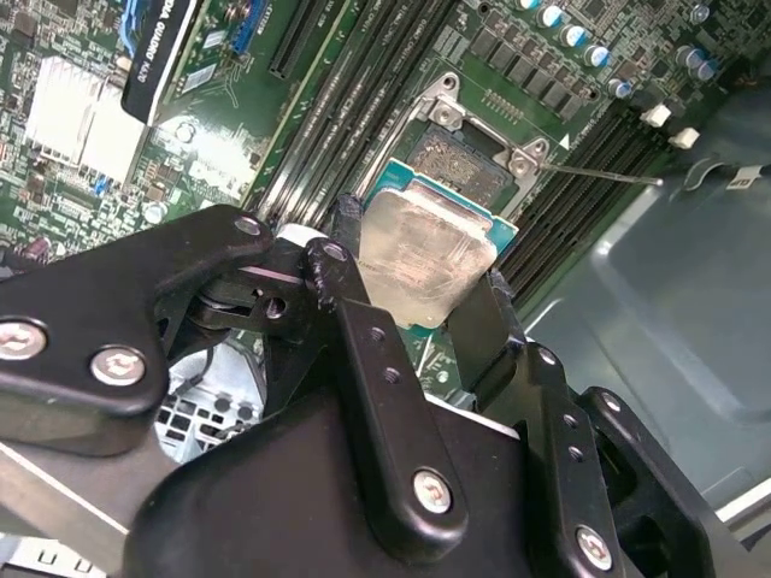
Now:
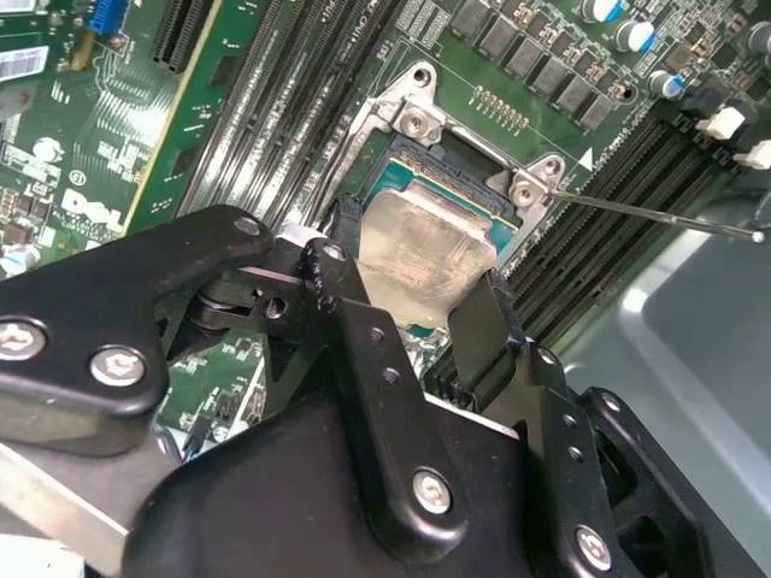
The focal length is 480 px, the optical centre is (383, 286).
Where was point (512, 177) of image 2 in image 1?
[511, 154]
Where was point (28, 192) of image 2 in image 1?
[166, 162]
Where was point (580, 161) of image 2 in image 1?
[560, 143]
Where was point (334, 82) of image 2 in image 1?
[388, 86]
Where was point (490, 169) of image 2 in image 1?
[496, 148]
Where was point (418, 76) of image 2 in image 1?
[447, 82]
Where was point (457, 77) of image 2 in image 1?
[473, 83]
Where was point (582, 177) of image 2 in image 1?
[562, 155]
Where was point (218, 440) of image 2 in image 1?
hidden
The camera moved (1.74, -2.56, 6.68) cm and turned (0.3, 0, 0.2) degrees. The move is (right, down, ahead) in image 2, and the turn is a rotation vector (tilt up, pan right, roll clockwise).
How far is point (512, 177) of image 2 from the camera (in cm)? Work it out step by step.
In image 1: (511, 154)
Lens distortion: small
Corrected for the turn = (511, 154) rotated by (-0.3, 0, -0.2) degrees = (510, 156)
Disparity in y = 156 - 177 = -21 px
Pixels from centre = 156 - 286 = -130 px
Depth = (focal length · move down - pixels from centre · move ahead) / disparity = (480 · (-2.56) - (-130) · 6.68) / (-21) = (-1228.8 - (-868.4)) / (-21) = -360.4 / (-21) = 17.2 cm
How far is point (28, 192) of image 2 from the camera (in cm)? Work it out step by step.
In image 1: (166, 162)
Lens distortion: small
Corrected for the turn = (166, 162) rotated by (-0.3, 0, -0.2) degrees = (166, 165)
Disparity in x = 166 - 28 = 138 px
Pixels from centre = 166 - 383 = -217 px
Depth = (focal length · move right - pixels from centre · move ahead) / disparity = (480 · 1.74 - (-217) · 6.68) / 138 = (835.2 - (-1449.56)) / 138 = 2284.76 / 138 = 16.6 cm
